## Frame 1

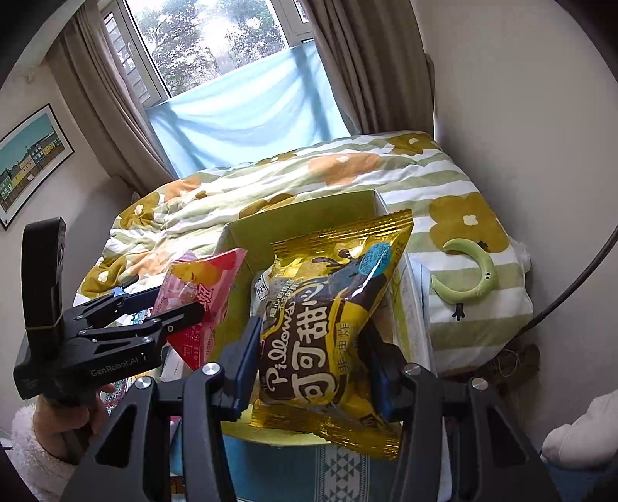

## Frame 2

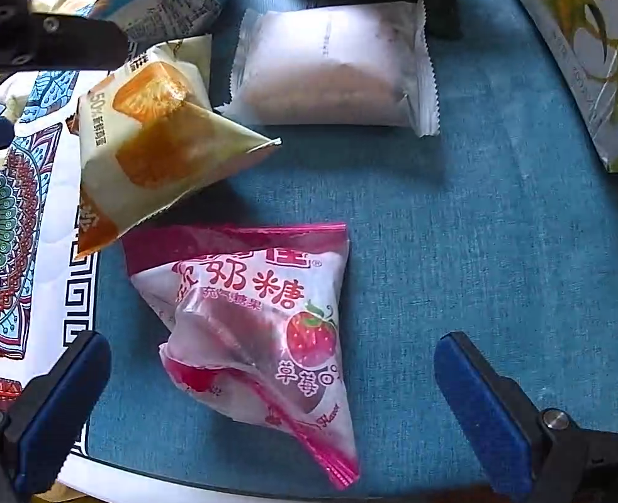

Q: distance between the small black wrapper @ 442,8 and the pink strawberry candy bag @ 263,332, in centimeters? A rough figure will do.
approximately 20 centimetres
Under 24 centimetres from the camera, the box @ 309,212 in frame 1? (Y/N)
N
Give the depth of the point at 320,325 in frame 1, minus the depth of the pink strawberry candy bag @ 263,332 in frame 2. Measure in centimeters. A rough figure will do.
-2 centimetres
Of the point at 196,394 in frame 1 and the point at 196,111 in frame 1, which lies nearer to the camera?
the point at 196,394 in frame 1
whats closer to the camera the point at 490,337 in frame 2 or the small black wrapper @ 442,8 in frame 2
the point at 490,337 in frame 2
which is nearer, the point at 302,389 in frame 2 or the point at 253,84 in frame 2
the point at 302,389 in frame 2
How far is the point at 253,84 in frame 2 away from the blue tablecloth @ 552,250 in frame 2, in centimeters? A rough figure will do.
approximately 15 centimetres
